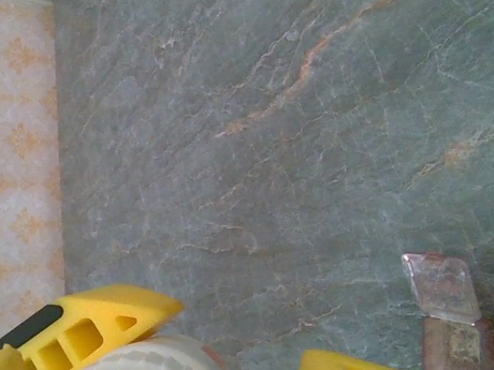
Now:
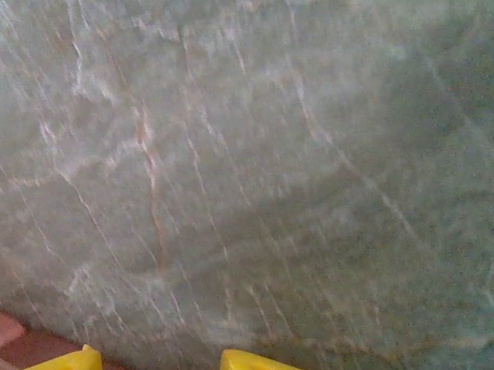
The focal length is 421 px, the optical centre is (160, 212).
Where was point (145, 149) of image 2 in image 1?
out of view
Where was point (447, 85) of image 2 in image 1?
out of view
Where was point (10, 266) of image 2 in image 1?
[484, 285]
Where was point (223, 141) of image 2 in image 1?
out of view
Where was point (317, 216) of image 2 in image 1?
out of view
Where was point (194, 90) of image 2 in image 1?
out of view
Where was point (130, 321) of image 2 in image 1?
out of view
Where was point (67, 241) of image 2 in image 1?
out of view
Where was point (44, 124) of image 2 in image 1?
out of view
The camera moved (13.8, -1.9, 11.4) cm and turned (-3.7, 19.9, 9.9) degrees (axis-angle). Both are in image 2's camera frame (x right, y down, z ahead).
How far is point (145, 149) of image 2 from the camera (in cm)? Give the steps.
Same point in image 1: out of view, so can't triangulate
Depth ≈ 10.2 cm
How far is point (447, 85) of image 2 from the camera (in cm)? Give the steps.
Same point in image 1: out of view, so can't triangulate
Depth ≈ 6.7 cm
